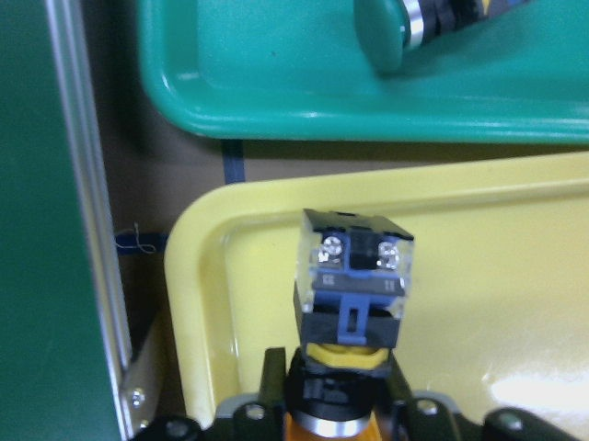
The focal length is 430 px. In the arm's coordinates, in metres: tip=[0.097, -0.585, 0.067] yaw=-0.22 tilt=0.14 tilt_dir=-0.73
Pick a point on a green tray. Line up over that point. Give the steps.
Green tray: pixel (248, 69)
Going straight down, the gripper lands at: (302, 306)
Offset right in the picture ≈ -0.024 m
Offset up in the picture ≈ 0.120 m
Picture right, in the arm's axes = (cos(yaw), sin(yaw)) = (cos(-0.22), sin(-0.22)) = (0.976, -0.218)
Picture up, in the arm's axes = (-sin(yaw), cos(yaw)) = (0.218, 0.976)
Move = offset right · picture right + offset up · picture up = -0.024 · (0.976, -0.218) + 0.120 · (0.218, 0.976) = (0.003, 0.122) m
New position = tip + move = (0.097, -0.585) + (0.003, 0.122) = (0.100, -0.463) m
Distance to move = √(0.003² + 0.122²) = 0.122 m
Already lined up (within 0.02 m)? 0.122 ≥ 0.02, so no
